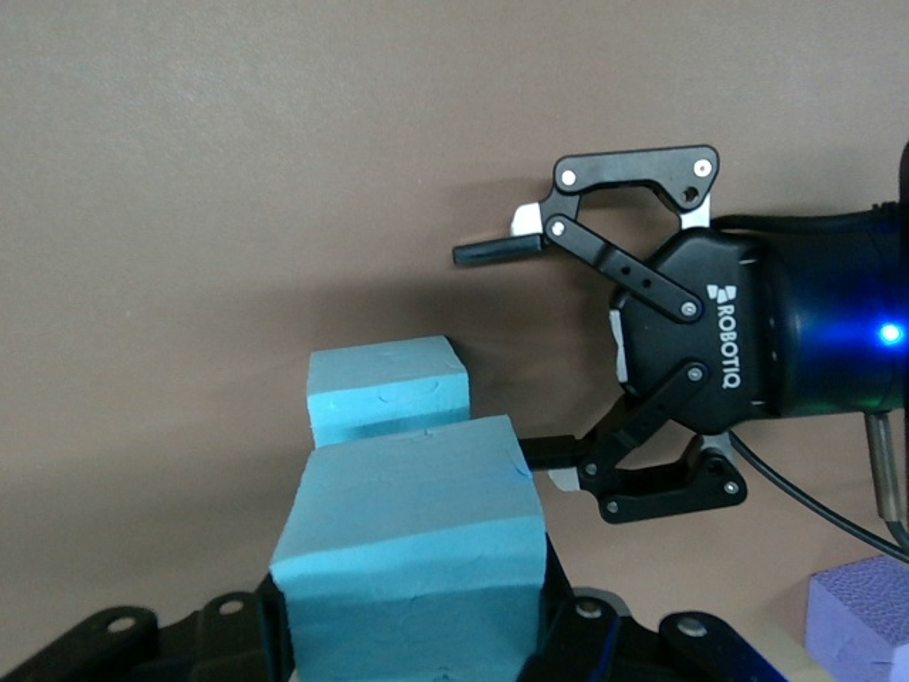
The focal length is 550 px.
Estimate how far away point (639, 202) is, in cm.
26.4
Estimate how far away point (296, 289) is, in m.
0.246
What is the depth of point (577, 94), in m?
0.247
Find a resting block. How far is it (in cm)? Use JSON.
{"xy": [395, 387], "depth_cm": 20.8}
